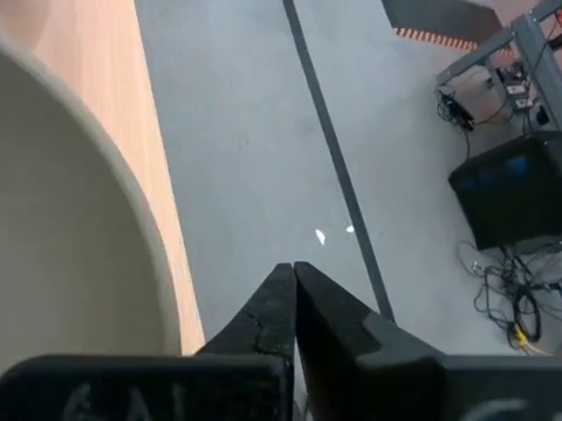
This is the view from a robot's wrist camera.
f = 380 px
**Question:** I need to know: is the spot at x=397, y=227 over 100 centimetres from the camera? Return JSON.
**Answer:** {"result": true}

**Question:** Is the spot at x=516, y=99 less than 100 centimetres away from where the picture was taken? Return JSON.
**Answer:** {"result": false}

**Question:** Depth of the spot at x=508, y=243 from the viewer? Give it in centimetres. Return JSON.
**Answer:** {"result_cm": 195.5}

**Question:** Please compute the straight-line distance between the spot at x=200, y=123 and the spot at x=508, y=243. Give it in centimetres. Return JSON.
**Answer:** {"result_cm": 160.6}

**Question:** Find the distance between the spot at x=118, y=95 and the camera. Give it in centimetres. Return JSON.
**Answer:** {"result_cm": 23.5}

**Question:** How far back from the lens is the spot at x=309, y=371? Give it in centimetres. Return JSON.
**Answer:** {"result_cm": 8.6}

